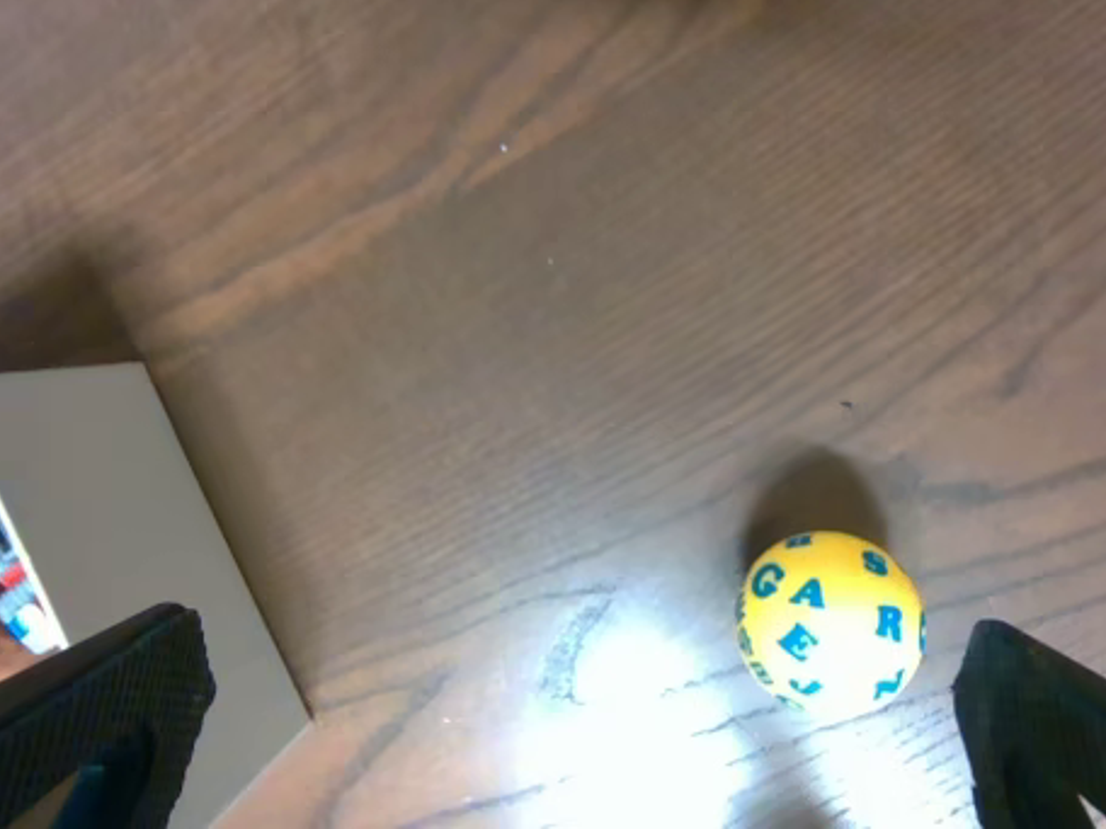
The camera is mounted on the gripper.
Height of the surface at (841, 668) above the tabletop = 6.5 cm
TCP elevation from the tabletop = 23.6 cm
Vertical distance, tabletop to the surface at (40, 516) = 9.0 cm
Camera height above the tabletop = 32.7 cm
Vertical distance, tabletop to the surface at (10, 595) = 7.5 cm
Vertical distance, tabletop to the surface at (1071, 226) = 0.0 cm
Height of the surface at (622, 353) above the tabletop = 0.0 cm
